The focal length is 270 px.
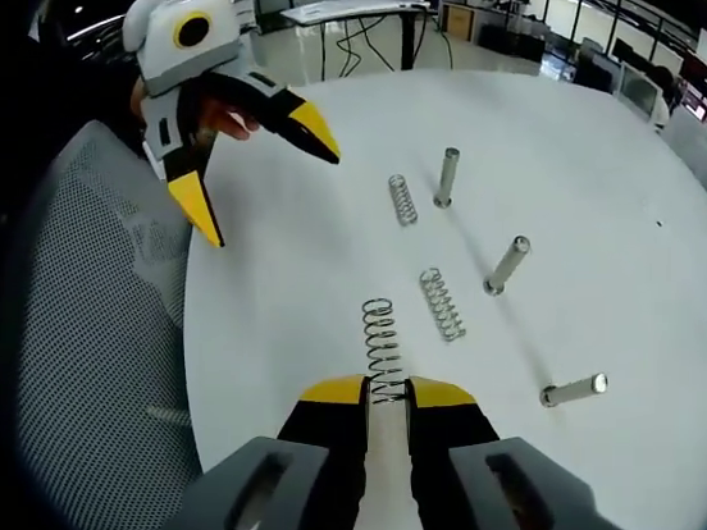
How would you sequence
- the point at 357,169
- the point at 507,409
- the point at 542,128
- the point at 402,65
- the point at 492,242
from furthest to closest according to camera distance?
the point at 402,65 > the point at 542,128 > the point at 357,169 > the point at 492,242 > the point at 507,409

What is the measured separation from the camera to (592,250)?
0.208 m

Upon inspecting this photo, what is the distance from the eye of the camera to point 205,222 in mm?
137

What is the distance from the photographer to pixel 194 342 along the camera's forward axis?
186mm

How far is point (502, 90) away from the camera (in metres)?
0.424

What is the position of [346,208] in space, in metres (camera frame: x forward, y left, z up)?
(0.256, 0.007, 0.054)

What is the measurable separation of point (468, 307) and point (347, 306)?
8.9 centimetres

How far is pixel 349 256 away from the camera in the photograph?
22.3 cm

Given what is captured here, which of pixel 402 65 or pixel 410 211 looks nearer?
pixel 410 211

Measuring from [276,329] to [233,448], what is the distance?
0.094m

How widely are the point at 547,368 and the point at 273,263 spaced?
0.768 ft

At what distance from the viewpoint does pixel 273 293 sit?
20.7 centimetres

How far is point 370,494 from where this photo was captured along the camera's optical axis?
0.389ft

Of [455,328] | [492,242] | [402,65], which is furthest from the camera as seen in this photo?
[402,65]

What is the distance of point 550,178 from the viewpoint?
0.911 ft

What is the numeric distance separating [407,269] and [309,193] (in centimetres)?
13.2

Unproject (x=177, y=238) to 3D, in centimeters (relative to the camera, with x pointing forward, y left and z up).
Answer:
(25.4, 19.5, 2.9)

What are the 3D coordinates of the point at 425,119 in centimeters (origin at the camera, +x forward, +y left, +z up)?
(35.5, -10.4, 21.9)

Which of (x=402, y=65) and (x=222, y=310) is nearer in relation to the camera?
(x=222, y=310)

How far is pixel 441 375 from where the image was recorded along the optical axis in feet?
0.526

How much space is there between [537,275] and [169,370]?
33.4 cm

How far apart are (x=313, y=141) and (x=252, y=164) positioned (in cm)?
18.5

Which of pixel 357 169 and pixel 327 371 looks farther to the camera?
pixel 357 169
